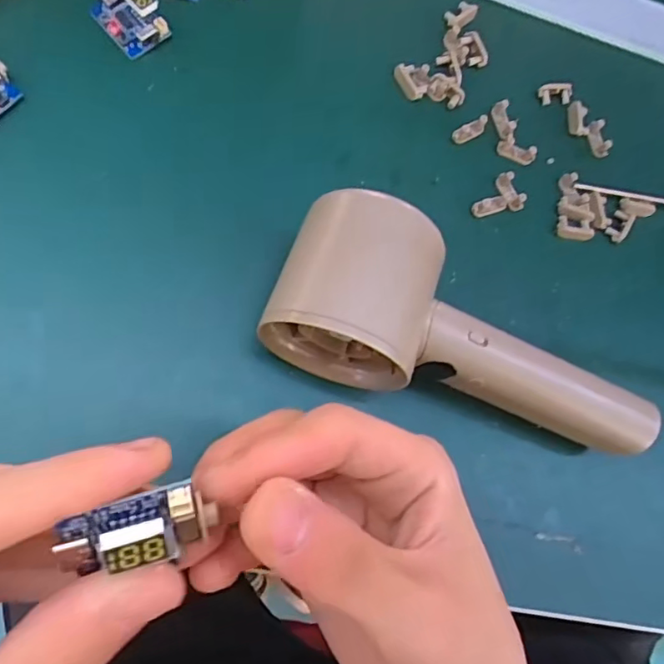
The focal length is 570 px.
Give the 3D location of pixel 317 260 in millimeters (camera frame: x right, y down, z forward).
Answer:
(-5, -25, 200)

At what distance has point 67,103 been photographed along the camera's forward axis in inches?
9.36

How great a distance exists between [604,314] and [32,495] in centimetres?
25.7

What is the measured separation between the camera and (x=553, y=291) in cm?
27.1

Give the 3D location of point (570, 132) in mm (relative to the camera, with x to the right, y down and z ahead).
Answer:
(124, -104, 294)

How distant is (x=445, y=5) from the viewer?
0.968 feet

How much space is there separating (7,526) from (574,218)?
0.863 feet

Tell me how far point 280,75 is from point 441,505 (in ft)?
0.669

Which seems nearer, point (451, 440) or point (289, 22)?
point (451, 440)

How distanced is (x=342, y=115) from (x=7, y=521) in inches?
8.72

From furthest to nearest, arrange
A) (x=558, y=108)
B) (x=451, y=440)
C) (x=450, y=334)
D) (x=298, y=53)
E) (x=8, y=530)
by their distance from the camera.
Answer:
(x=558, y=108), (x=298, y=53), (x=451, y=440), (x=450, y=334), (x=8, y=530)

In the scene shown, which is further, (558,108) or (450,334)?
(558,108)

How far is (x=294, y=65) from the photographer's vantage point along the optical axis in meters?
0.267

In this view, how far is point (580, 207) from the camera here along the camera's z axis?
0.278m

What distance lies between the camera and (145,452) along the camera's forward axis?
0.126 meters

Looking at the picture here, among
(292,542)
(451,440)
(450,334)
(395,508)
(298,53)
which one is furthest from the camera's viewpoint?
(298,53)

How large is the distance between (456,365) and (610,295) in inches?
4.63

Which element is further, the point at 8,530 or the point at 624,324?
the point at 624,324

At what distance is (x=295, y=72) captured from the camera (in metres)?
0.267

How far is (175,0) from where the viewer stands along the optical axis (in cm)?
25.8

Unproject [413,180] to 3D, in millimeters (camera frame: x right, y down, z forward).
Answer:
(38, -71, 267)

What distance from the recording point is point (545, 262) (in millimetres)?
273

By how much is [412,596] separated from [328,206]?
13.3 centimetres
